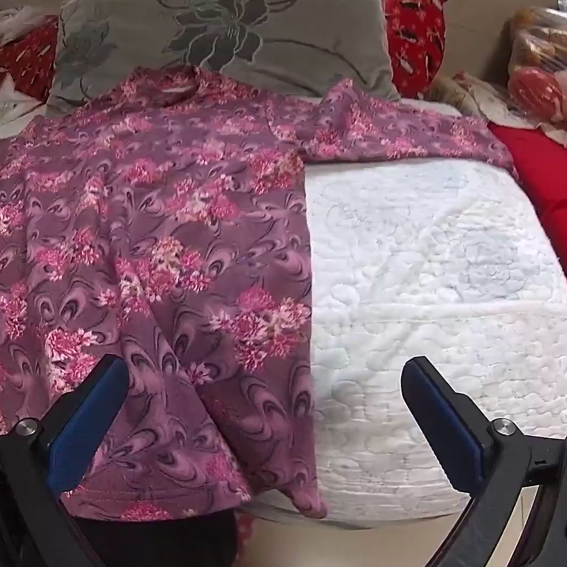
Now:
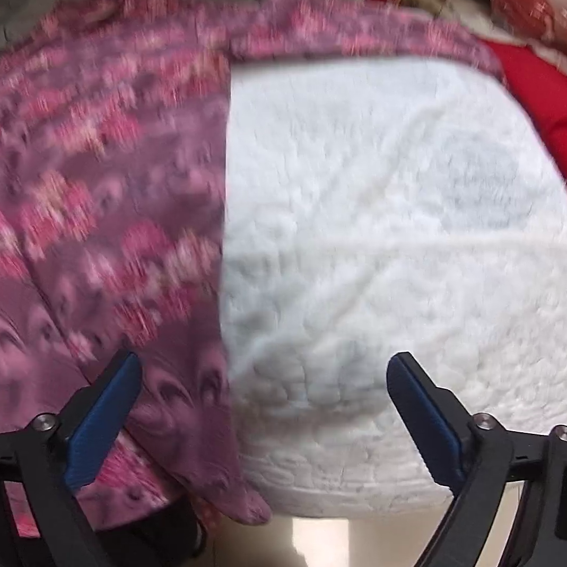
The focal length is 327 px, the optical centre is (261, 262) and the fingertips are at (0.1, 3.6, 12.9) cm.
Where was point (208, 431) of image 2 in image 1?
[298, 436]
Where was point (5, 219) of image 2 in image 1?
[129, 267]
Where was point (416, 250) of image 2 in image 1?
[440, 316]
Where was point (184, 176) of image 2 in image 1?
[282, 257]
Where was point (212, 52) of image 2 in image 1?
[292, 155]
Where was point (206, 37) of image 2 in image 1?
[279, 133]
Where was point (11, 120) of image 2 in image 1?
[112, 178]
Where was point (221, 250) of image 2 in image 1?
[311, 312]
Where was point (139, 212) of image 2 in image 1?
[251, 280]
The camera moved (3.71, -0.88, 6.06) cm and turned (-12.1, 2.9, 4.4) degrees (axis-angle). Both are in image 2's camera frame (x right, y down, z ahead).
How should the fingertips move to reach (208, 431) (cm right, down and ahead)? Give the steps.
Match in image 1: (298, 436)
Lens distortion: too large to triangulate
Depth: about 11.2 cm
Right of the camera: about -2.1 cm
Down from the camera: about 6.5 cm
From the fingertips = (right, down, depth) - fingertips = (-2.1, 6.5, 11.2) - (0.1, 3.6, 12.9) = (-2.2, 2.9, -1.7) cm
Between the fingers? no
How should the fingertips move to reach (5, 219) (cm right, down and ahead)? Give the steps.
Match in image 1: (129, 267)
Lens distortion: too large to triangulate
Depth: about 13.5 cm
Right of the camera: about -13.9 cm
Down from the camera: about -2.3 cm
From the fingertips = (right, down, depth) - fingertips = (-13.9, -2.3, 13.5) - (0.1, 3.6, 12.9) = (-14.0, -5.9, 0.6) cm
Between the fingers? no
